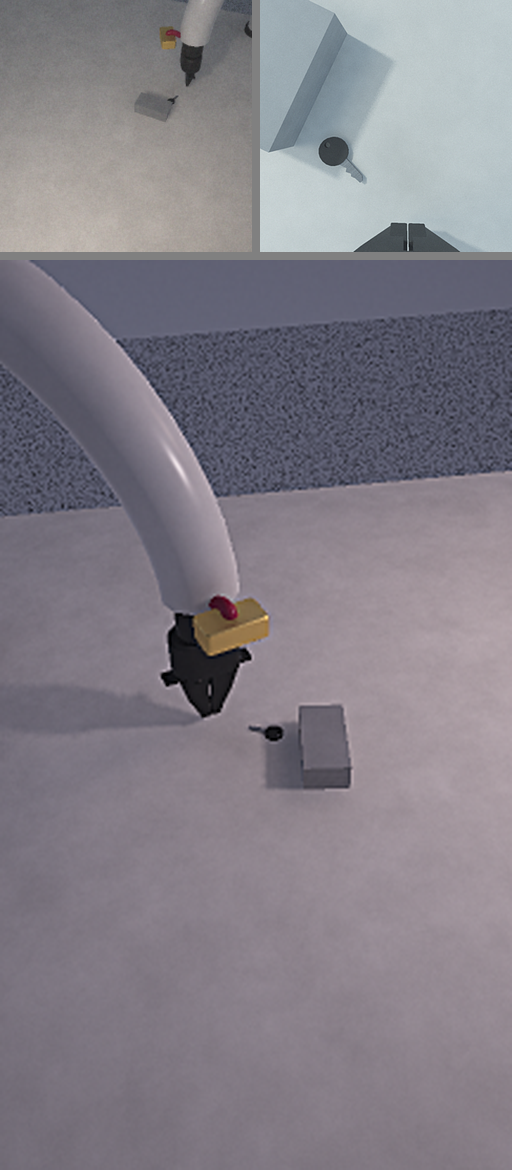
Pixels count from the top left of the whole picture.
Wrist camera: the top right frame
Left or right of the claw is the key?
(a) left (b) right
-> (a) left
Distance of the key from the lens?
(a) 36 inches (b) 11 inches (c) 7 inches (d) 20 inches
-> (c) 7 inches
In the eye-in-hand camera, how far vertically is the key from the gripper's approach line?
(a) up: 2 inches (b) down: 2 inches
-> (a) up: 2 inches
